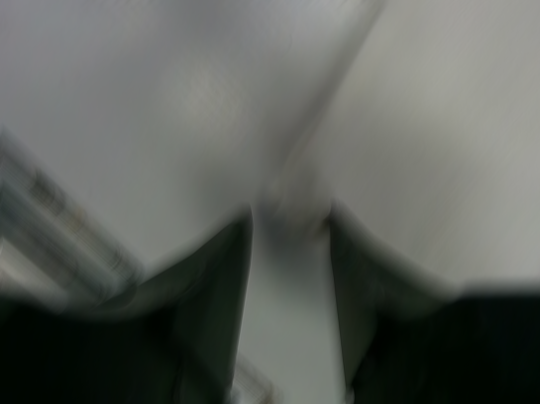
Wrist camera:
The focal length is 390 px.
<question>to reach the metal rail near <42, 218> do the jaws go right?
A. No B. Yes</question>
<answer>A</answer>
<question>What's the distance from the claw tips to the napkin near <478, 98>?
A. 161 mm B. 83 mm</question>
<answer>B</answer>
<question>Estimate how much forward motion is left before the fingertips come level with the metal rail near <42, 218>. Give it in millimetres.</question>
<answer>10 mm</answer>
